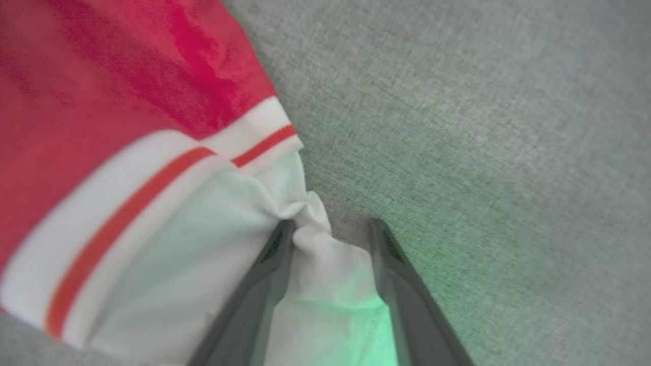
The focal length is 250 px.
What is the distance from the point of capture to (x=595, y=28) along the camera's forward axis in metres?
0.090

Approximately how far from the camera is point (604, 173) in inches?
3.61

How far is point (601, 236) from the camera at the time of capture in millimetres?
93

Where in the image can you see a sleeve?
(203, 244)
